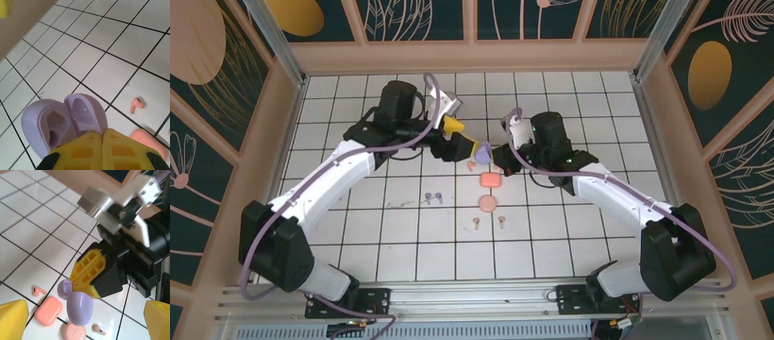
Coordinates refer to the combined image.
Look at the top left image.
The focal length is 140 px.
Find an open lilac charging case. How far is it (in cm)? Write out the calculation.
Pixel: (57, 120)
Endpoints: (24, 134), (102, 106)
Apparent size = √((102 - 24)² + (134 - 106)²) = 83 px
Real size ≈ 4.9 cm
Depth = focal length · real size / apparent size = 140 · 4.9 / 83 = 8.3 cm
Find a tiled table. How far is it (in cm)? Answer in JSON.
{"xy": [145, 42], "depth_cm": 31.8}
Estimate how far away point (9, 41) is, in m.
0.599
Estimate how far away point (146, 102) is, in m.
0.258
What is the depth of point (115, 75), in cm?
31.1
